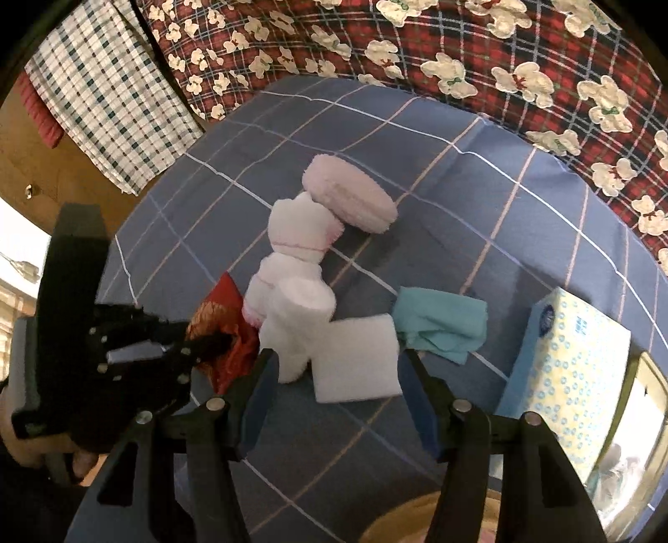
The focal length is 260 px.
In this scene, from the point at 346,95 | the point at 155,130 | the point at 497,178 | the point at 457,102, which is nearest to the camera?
the point at 497,178

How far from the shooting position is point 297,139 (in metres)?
0.279

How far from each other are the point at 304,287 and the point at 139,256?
278mm

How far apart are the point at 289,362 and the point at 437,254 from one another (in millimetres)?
141

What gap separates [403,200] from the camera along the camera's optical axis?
22.0cm

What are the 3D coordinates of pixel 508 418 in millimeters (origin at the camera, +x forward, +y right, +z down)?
(68, 61, 47)

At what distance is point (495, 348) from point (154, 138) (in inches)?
40.39

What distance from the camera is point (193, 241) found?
0.251 metres

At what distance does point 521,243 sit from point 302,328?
0.203 meters

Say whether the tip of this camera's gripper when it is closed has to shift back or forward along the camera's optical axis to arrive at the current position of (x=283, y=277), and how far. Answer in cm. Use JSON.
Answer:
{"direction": "forward", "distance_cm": 3.3}

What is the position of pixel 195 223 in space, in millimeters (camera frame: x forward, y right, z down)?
(260, -165, -75)

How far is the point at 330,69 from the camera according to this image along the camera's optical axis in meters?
0.332

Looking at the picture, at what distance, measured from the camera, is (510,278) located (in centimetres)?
18.0

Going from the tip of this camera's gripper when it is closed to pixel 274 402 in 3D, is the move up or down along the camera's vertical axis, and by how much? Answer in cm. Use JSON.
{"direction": "down", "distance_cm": 5.3}

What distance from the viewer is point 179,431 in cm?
6.3

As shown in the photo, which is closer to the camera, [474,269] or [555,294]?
[555,294]

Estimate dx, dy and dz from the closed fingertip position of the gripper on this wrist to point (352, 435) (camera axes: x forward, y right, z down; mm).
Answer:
(34, 10, 71)

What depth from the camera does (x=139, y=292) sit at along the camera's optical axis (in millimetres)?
243

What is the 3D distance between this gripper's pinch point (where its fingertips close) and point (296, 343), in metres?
0.028

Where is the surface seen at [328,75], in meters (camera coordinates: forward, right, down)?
(0.346, -0.015, -0.382)

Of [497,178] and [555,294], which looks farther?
[497,178]

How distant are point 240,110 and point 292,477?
0.513m

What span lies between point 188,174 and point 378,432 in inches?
15.42

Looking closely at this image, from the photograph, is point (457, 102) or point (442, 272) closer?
point (442, 272)

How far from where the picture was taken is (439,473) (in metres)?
0.141

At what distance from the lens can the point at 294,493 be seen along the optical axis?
0.496 ft

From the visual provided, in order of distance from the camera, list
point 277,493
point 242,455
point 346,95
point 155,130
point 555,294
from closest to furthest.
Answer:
point 242,455, point 555,294, point 277,493, point 346,95, point 155,130
